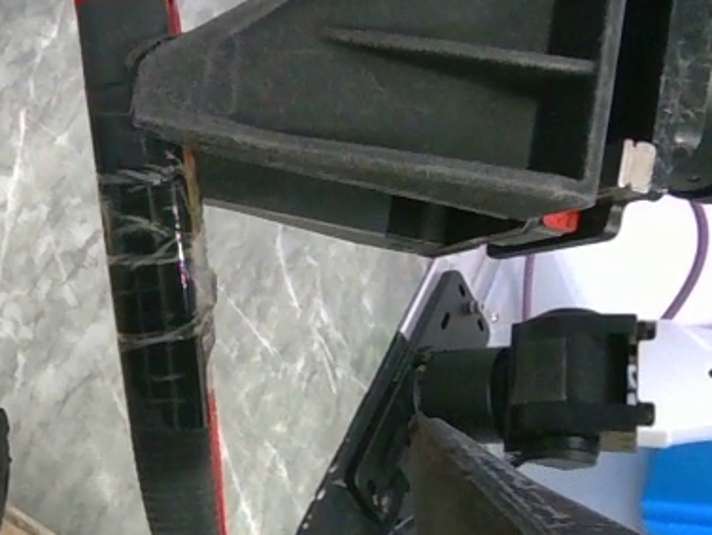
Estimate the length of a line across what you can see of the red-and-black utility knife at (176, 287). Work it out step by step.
True span: about 2.0 cm
Opposite edges: (113, 296), (212, 283)
Apparent span = sqrt((212 - 113)^2 + (296 - 283)^2) = 100 px
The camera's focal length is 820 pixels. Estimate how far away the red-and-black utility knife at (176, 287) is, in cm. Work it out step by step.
Depth = focal length * true span / apparent span = 820 * 2.0 / 100 = 16.4 cm
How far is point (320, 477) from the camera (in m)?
0.480
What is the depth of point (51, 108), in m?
0.368
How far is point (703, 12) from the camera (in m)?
0.147
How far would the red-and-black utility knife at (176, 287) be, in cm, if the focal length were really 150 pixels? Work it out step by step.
Depth = focal length * true span / apparent span = 150 * 2.0 / 100 = 3.0 cm
